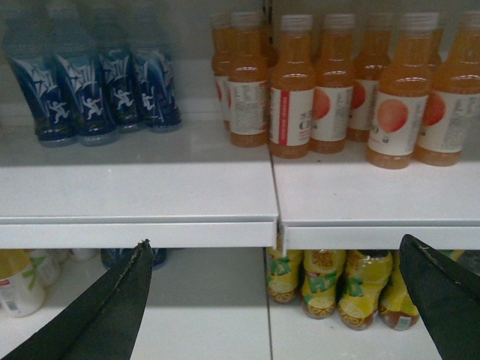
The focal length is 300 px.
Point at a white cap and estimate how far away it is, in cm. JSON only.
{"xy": [292, 22], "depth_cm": 38.0}
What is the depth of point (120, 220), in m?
0.34
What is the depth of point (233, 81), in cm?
44.3
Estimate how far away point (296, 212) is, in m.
0.35
